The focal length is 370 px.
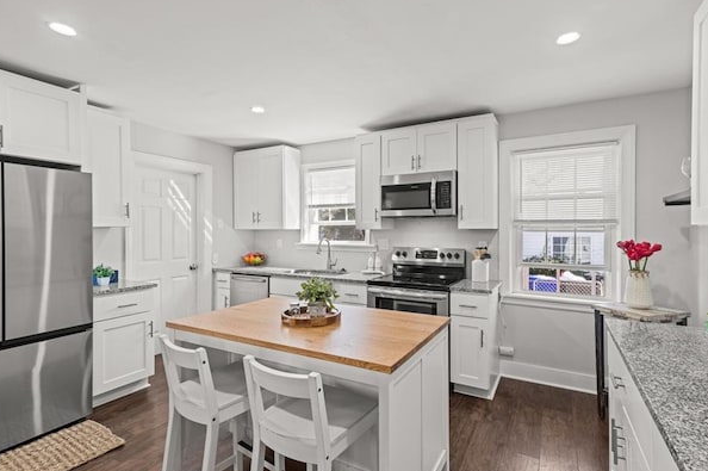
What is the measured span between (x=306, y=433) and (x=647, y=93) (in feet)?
11.8

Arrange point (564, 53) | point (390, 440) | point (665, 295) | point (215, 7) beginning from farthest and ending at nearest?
point (665, 295) → point (564, 53) → point (215, 7) → point (390, 440)

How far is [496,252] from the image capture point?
3639mm

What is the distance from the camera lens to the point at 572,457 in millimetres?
2269

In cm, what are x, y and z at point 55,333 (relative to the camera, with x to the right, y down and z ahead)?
(-208, 68, 263)

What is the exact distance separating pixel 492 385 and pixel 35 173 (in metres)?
3.84

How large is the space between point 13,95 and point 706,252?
4889 millimetres

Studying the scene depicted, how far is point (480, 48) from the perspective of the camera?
2293 mm

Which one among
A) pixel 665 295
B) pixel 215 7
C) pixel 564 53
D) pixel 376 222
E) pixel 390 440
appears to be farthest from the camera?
pixel 376 222

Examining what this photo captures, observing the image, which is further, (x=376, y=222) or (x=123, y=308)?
(x=376, y=222)

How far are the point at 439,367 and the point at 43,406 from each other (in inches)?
105

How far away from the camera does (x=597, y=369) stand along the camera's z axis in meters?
2.83

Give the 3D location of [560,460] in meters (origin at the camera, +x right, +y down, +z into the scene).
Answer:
(1.28, 1.39, 2.24)

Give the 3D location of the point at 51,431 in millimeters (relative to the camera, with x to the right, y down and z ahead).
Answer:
(-2078, 1348, 2590)

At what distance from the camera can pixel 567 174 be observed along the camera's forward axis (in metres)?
3.38

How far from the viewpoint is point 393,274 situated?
3954 millimetres

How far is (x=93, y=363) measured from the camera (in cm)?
289

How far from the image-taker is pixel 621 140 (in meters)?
3.10

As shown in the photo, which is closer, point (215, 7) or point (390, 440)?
point (390, 440)

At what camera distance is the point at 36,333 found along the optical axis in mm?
2523

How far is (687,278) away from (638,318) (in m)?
0.88

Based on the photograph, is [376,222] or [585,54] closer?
[585,54]

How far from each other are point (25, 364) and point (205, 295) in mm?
2176
